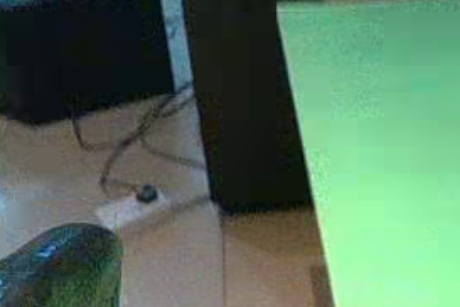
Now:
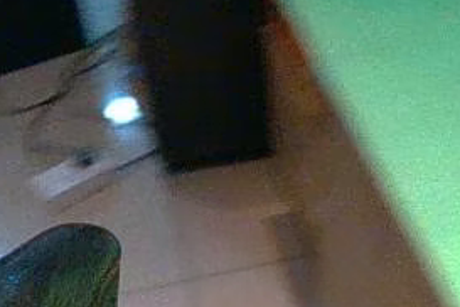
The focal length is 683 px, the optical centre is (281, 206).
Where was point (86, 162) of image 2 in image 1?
[150, 198]
